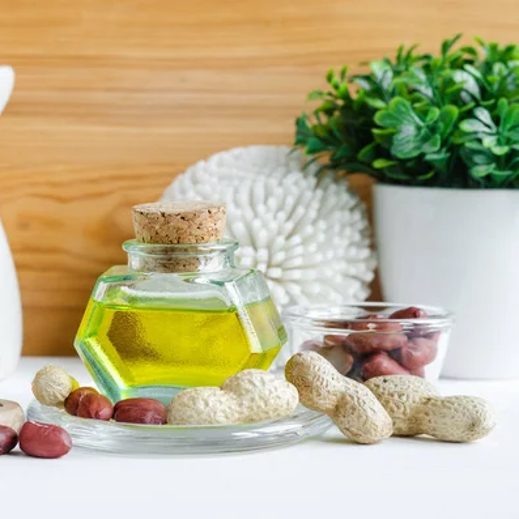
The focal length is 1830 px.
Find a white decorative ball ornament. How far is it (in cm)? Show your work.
Location: (288, 222)
Edge pixels: (204, 160), (369, 283)
Size in the image = √((369 - 204)² + (283 - 160)²) = 206 px
True size ≈ 8.3 cm
Distance from the camera = focal length × true size / size in the image = 1830 × 8.3 / 206 = 73.7 cm
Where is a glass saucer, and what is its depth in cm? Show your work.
Location: (183, 434)
Edge pixels: (29, 418), (322, 432)
Size in the image = √((322 - 29)² + (432 - 418)²) = 293 px
True size ≈ 9.7 cm
Distance from the camera = focal length × true size / size in the image = 1830 × 9.7 / 293 = 60.6 cm
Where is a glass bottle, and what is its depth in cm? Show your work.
Location: (177, 307)
Edge pixels: (103, 391), (237, 242)
Size in the image = √((237 - 103)² + (391 - 242)²) = 200 px
True size ≈ 7.1 cm
Distance from the camera = focal length × true size / size in the image = 1830 × 7.1 / 200 = 65.0 cm
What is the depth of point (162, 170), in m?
0.790
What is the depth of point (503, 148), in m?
0.702
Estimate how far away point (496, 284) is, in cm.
72.6
